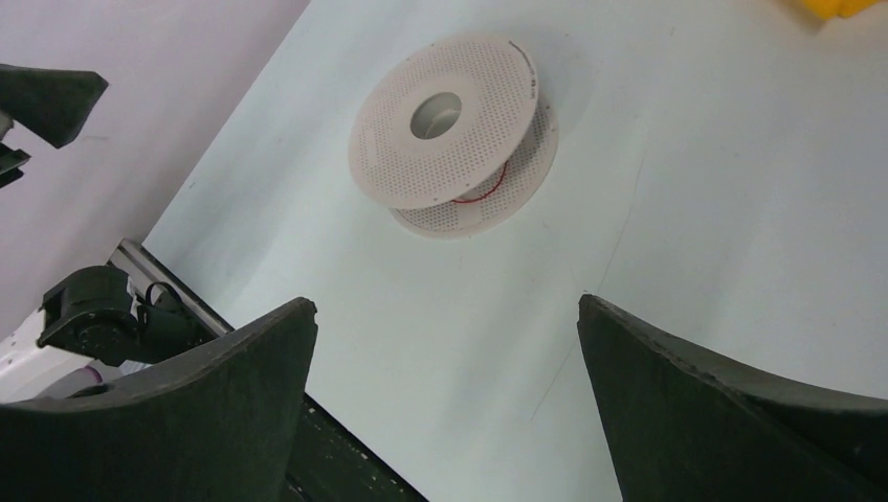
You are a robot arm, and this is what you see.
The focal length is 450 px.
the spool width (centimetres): 17
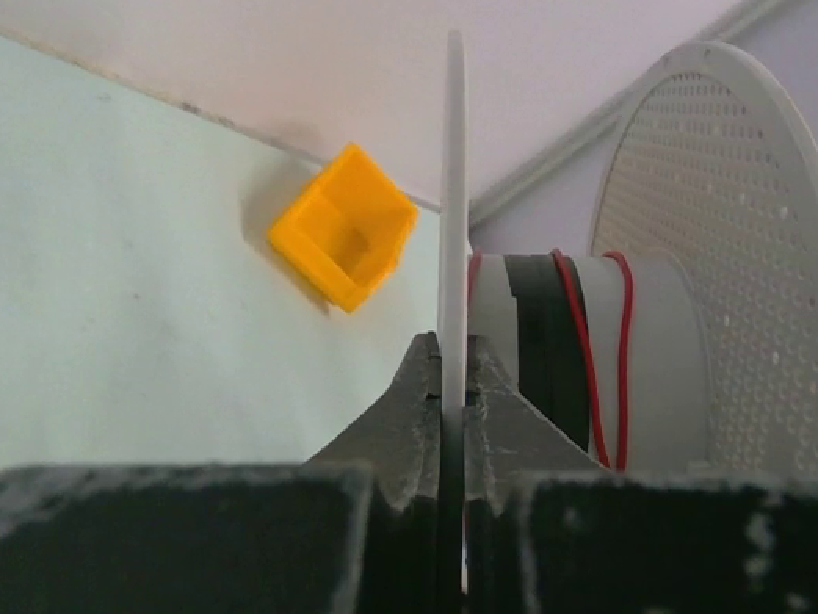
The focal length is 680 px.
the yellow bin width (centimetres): 13
